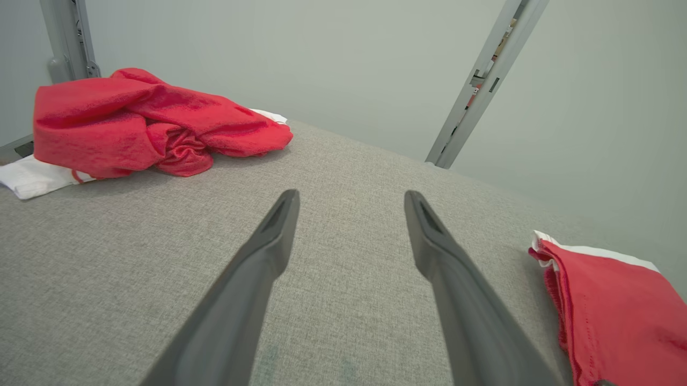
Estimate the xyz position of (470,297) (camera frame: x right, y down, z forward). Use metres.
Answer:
(0.033, 0.029, 0.066)

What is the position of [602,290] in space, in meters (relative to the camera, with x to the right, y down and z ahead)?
(0.215, 0.089, 0.207)

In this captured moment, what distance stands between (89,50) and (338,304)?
974 mm

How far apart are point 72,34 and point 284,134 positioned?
79.8 cm

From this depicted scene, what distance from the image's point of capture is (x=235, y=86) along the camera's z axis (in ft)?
2.271

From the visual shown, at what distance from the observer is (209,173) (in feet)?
0.864

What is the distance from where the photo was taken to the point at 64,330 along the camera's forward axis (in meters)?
0.138

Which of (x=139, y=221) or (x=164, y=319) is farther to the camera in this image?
(x=139, y=221)

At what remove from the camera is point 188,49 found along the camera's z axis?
65.3cm

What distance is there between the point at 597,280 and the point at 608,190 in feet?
2.379

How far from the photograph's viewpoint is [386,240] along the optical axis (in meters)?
0.249

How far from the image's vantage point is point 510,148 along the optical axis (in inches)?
27.10

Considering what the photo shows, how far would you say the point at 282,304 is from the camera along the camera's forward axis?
0.180 m

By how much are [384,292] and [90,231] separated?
0.743 ft

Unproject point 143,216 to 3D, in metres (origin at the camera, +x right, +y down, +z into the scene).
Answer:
(-0.161, 0.026, 0.206)

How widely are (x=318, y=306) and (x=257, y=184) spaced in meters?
0.140

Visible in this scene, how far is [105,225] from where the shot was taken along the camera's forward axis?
19.2cm

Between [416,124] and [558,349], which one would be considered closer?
[558,349]

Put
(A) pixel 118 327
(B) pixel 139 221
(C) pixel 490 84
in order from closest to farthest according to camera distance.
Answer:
1. (A) pixel 118 327
2. (B) pixel 139 221
3. (C) pixel 490 84

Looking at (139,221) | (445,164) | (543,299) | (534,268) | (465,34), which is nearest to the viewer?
(139,221)

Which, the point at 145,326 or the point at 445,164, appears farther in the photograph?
the point at 445,164

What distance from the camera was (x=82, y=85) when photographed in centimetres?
21.7

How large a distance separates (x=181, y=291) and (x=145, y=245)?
49 mm
